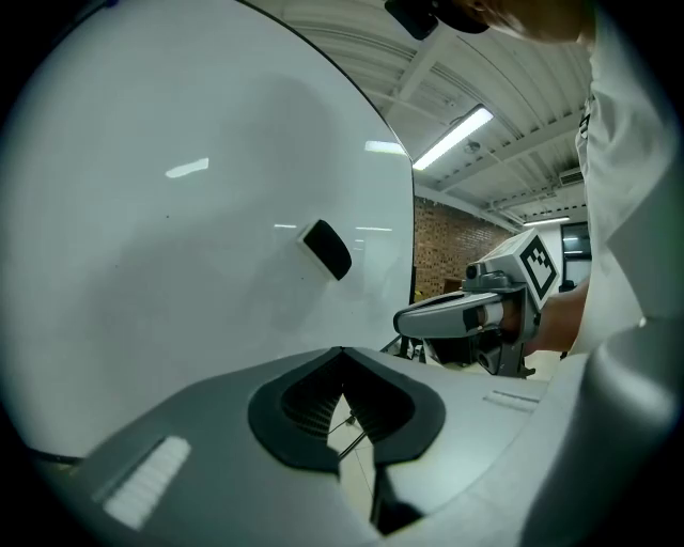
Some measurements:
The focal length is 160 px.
The distance between the lens and the spot at (486, 201) is 3294 mm.
The camera sees the long fluorescent ceiling tube @ (454, 138) at a depth of 1358 mm.
The 3D distance between the spot at (388, 286) and the long fluorescent ceiling tube @ (454, 138) comes to 2193 mm.
Out of the spot at (236, 306) and the spot at (463, 222), the one further from the camera is the spot at (463, 222).
